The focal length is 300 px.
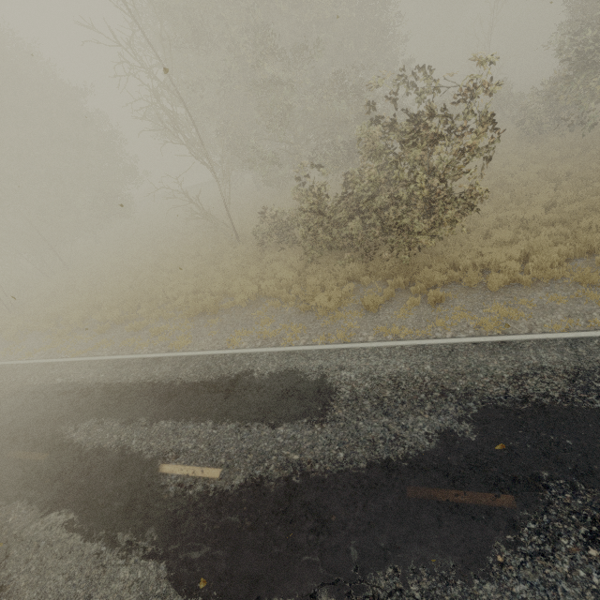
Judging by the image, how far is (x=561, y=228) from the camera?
10203 millimetres

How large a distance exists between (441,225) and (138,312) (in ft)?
40.6

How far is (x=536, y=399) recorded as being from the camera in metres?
5.56

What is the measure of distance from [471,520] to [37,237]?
2910 cm

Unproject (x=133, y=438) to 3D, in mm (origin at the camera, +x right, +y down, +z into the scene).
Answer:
(-4017, 3338, 7242)

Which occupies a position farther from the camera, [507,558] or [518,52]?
[518,52]

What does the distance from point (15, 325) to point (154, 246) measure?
9691mm

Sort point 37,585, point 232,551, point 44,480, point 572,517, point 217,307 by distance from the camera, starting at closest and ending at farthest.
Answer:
point 572,517 < point 232,551 < point 37,585 < point 44,480 < point 217,307

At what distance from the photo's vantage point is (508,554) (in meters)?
3.95

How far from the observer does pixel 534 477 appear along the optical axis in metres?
4.56

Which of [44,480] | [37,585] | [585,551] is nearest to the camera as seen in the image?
[585,551]

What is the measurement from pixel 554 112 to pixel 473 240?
50.7 ft

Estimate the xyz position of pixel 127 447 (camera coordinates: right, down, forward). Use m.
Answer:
(-4.04, 3.47, 7.05)

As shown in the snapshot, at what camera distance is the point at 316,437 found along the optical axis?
6.04m

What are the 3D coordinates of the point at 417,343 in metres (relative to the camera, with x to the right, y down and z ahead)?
(2.98, 1.10, 7.59)

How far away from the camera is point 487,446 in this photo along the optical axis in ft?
16.7

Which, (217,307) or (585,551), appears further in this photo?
(217,307)

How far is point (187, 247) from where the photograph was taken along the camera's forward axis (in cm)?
1916

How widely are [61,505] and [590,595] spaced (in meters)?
8.82

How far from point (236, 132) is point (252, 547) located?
2228 cm

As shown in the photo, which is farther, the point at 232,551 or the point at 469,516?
the point at 232,551

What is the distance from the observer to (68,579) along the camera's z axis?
16.6 feet
